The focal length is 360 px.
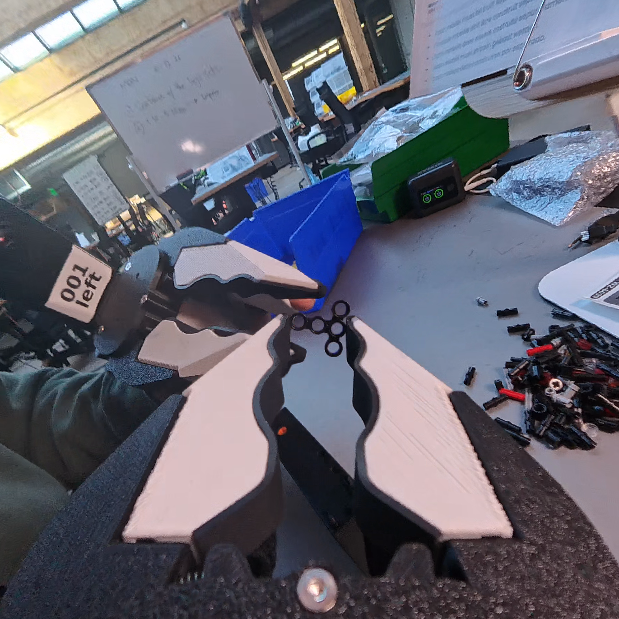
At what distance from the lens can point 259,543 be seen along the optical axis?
0.07 meters

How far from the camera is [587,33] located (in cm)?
20.2

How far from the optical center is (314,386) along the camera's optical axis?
1.144 feet

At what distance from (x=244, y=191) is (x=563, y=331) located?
3.03 m

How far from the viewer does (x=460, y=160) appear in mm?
651

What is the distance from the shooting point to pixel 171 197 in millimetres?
3159

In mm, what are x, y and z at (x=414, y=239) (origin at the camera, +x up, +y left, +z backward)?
(96, -151, -536)

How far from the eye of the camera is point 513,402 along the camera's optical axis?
232 millimetres

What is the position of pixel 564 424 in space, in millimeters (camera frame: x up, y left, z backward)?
(-67, -147, -199)

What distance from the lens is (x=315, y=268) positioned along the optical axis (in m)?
0.48

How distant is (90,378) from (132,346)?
0.18m

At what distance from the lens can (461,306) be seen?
0.35 metres

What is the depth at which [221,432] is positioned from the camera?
0.263 ft

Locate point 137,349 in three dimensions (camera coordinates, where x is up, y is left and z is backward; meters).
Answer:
(-0.024, 0.095, -0.202)

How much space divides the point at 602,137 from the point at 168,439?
1.686ft

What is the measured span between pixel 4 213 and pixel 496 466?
9.09 inches
